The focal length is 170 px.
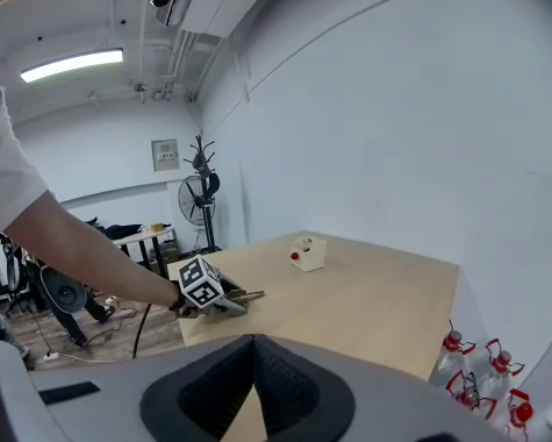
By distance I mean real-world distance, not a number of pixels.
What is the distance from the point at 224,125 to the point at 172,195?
1670 mm

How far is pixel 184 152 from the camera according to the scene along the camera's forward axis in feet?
9.985

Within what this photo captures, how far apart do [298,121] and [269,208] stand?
0.841 m

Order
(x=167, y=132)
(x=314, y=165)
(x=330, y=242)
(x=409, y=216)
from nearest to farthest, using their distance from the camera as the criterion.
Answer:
1. (x=409, y=216)
2. (x=330, y=242)
3. (x=314, y=165)
4. (x=167, y=132)

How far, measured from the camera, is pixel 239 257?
862 millimetres

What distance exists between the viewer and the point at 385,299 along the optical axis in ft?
1.490

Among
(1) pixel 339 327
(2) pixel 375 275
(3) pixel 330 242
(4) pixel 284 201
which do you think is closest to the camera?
(1) pixel 339 327

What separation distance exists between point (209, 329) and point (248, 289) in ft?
0.695

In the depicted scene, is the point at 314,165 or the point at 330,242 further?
the point at 314,165

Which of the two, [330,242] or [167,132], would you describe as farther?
[167,132]

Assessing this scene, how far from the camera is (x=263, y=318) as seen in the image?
1.341 ft

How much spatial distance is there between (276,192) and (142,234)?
1.743 meters

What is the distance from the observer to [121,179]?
7.909 ft

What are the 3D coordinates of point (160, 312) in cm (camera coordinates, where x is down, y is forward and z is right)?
(96.0, 147.4, -122.9)

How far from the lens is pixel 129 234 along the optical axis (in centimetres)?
187.4

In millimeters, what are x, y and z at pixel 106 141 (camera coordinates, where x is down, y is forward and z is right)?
(-1536, 2166, -2869)

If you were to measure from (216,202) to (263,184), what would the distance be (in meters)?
1.542

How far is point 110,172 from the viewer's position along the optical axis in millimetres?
2287

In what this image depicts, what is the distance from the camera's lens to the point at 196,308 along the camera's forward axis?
0.347 metres

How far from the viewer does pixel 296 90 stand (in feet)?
4.048

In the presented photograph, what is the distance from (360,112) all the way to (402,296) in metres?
0.958

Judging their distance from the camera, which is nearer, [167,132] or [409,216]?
[409,216]

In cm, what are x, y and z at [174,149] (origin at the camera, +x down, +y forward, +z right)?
(-141.2, 293.3, -185.6)
